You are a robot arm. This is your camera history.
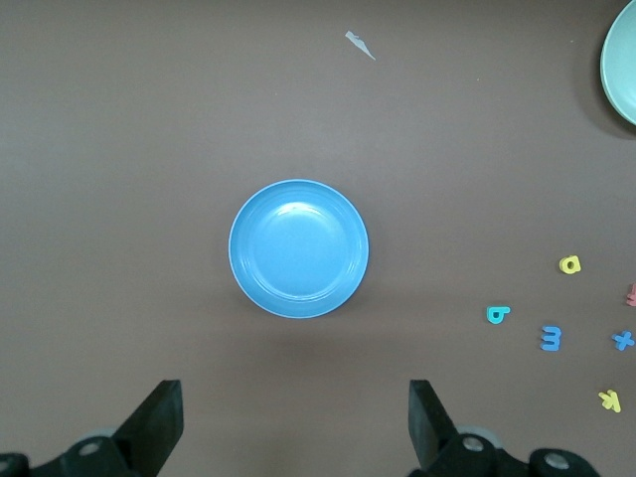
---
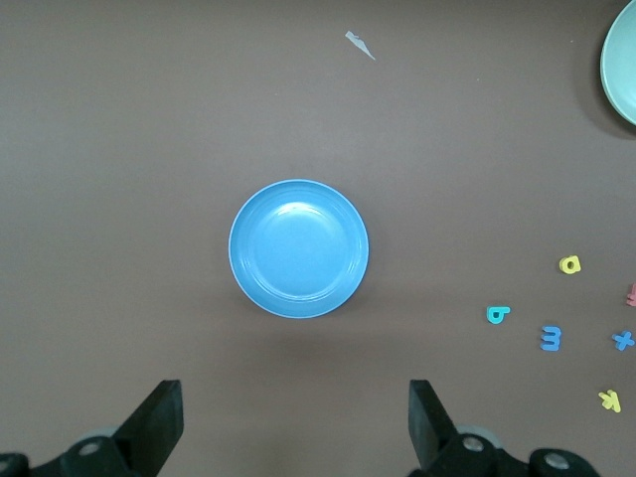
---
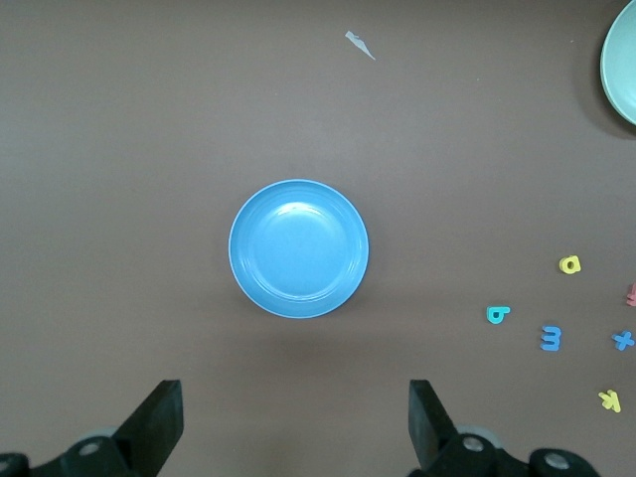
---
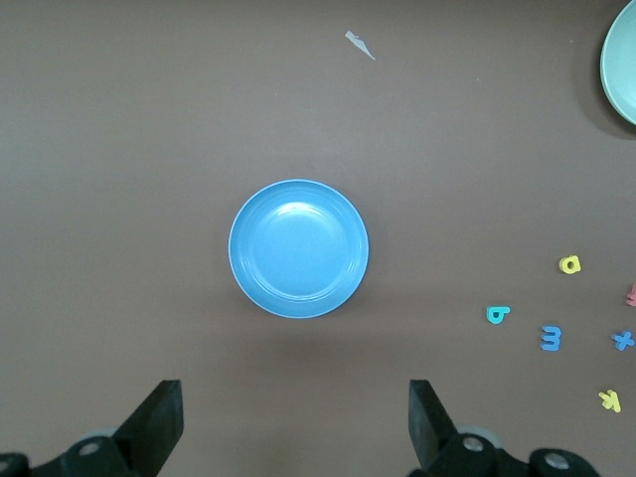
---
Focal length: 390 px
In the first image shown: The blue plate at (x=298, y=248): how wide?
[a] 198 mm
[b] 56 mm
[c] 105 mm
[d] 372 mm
a
